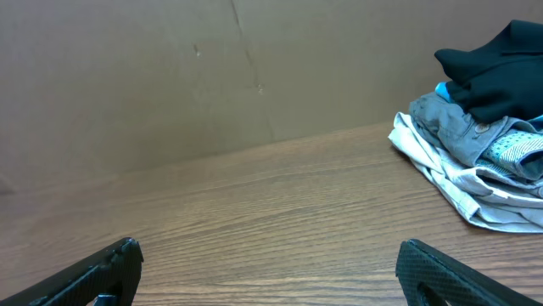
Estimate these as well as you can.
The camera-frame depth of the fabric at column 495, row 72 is 34.6 cm.
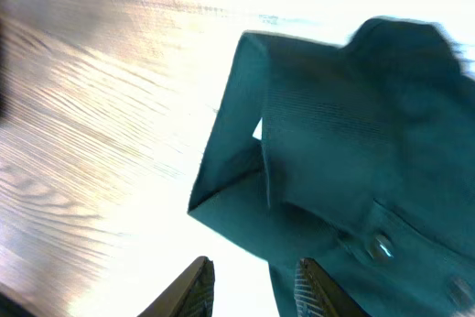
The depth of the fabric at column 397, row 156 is 20.8 cm.
